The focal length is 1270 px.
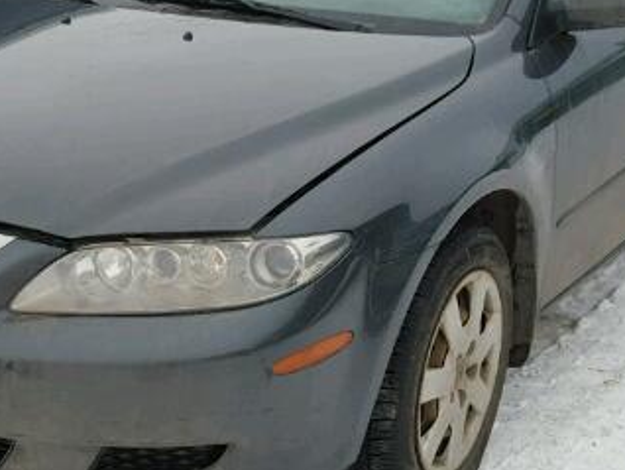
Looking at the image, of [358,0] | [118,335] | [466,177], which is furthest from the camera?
[358,0]

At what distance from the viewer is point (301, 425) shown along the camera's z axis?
2.41 metres

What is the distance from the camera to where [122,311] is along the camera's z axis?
229 centimetres

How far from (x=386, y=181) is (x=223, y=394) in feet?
1.80

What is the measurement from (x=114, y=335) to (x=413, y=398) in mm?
709

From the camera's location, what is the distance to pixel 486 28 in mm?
3072

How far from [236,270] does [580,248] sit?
4.70ft

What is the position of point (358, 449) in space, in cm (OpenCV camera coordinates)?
(9, 43, 256)

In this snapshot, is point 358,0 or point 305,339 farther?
point 358,0

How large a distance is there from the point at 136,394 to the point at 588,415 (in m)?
1.58

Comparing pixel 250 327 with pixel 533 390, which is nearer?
pixel 250 327

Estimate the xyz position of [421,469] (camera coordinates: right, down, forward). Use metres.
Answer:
(0.23, 0.51, 2.78)

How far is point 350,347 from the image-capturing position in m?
2.43

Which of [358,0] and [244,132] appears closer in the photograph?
[244,132]

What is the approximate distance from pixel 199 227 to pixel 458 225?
0.72m

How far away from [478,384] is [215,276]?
90 centimetres

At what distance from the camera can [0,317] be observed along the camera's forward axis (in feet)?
7.49

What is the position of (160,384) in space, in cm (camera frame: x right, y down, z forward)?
(-27, 27, 227)

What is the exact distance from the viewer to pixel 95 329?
2.27 metres

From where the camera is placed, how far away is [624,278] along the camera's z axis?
442cm

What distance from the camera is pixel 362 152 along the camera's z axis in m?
2.55

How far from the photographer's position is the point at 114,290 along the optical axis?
230 cm

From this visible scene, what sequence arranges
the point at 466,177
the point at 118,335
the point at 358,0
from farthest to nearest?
the point at 358,0
the point at 466,177
the point at 118,335
